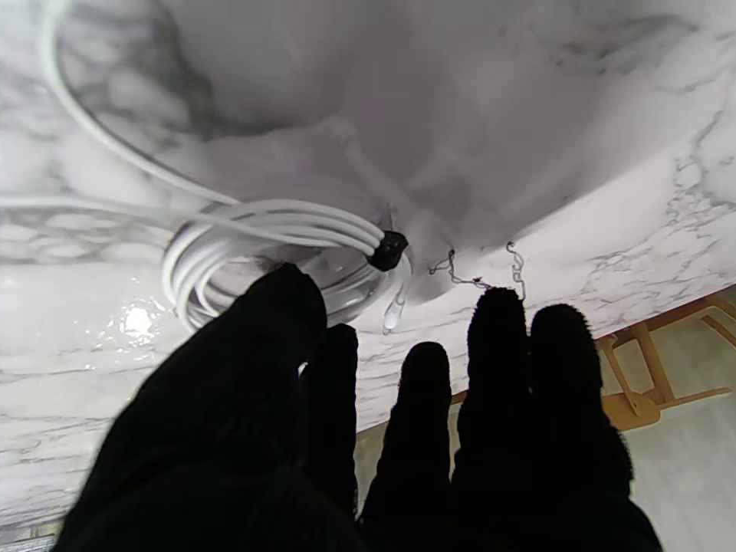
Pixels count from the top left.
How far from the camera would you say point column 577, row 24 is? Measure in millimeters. 71 millimeters
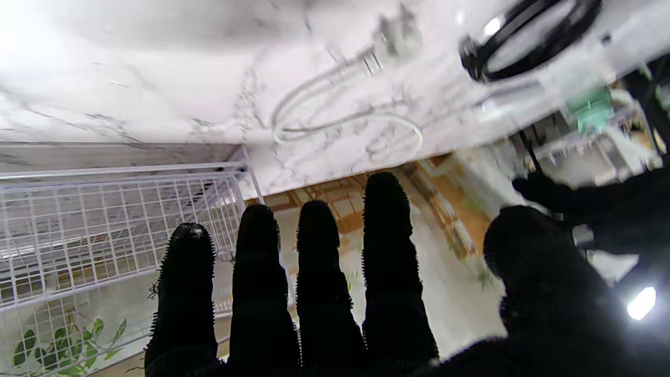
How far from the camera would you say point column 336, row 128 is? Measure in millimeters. 363 millimeters
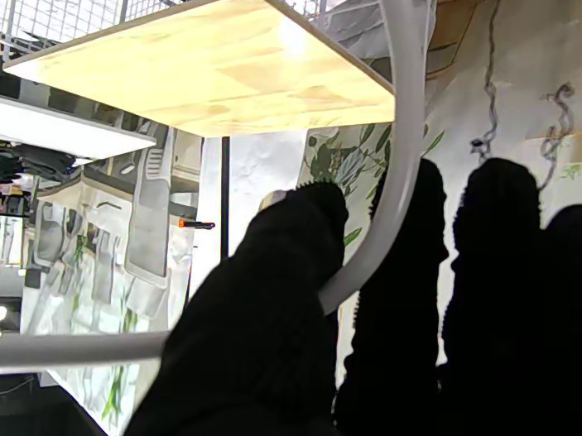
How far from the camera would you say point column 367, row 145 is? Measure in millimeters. 888 millimeters
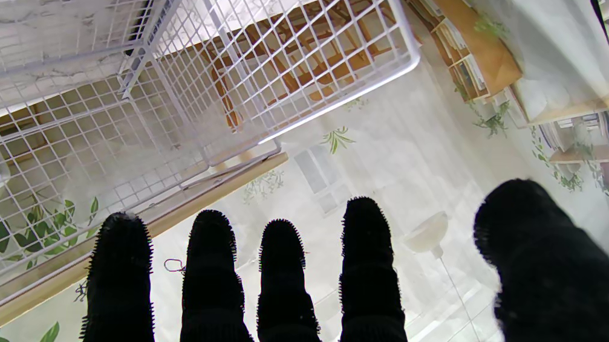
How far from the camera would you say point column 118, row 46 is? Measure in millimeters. 348 millimeters
